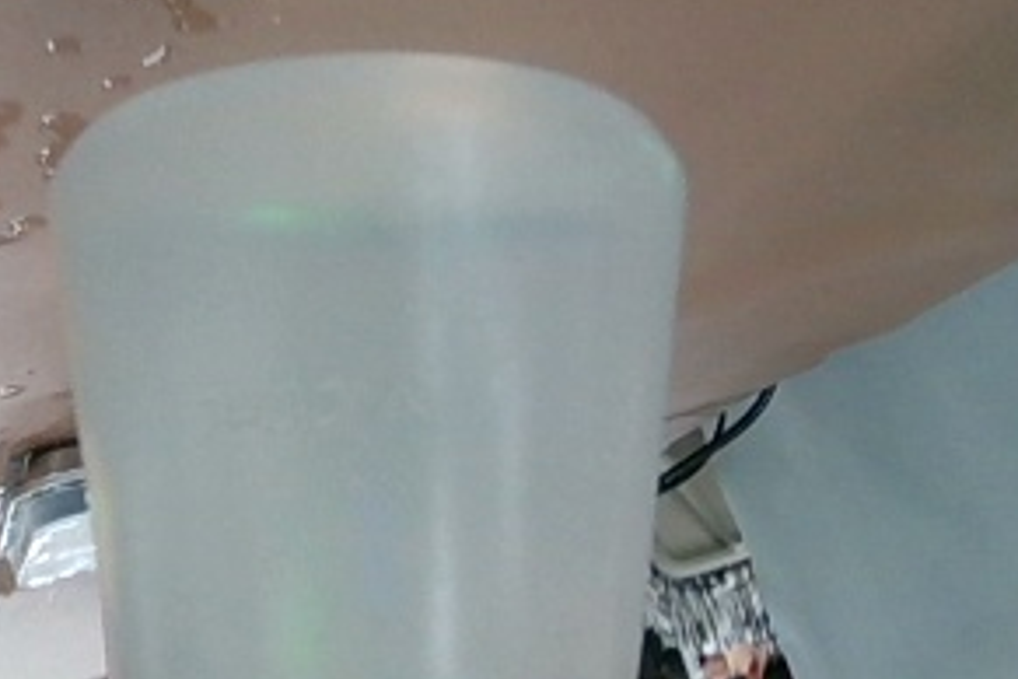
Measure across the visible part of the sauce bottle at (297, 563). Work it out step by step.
Actual size: about 5.6 cm
Edges: (99, 563), (645, 563)
Size in pixels = 645 - 99 = 546 px
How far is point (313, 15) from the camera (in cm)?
33.7
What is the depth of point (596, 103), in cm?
14.0
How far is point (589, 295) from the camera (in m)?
0.14
